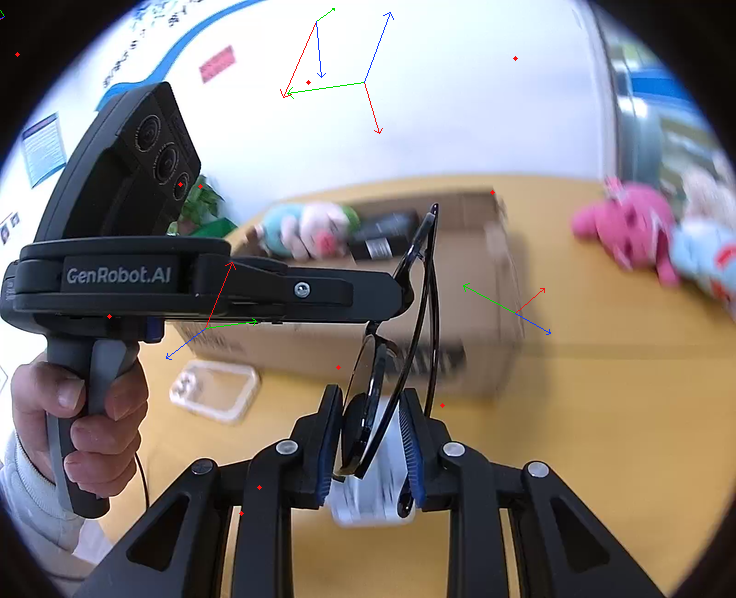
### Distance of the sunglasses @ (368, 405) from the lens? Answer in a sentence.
The photo places the sunglasses @ (368, 405) at a depth of 0.097m.

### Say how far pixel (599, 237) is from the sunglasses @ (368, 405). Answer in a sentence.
From pixel (599, 237) to the sunglasses @ (368, 405) it is 0.534m.

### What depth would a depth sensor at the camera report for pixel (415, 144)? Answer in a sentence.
In camera coordinates, pixel (415, 144) has a depth of 0.838m.

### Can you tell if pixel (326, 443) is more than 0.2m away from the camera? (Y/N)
N

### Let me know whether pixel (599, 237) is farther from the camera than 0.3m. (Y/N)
Y

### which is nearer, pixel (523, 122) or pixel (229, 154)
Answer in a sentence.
Weighing pixel (523, 122) against pixel (229, 154) for camera distance, the nearer is pixel (523, 122).

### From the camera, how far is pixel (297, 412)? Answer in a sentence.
The depth of pixel (297, 412) is 0.275m.

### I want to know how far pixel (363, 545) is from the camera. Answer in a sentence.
By my estimate, pixel (363, 545) is 0.162m from the camera.

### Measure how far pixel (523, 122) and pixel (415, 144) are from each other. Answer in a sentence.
The distance separating pixel (523, 122) and pixel (415, 144) is roughly 0.391m.

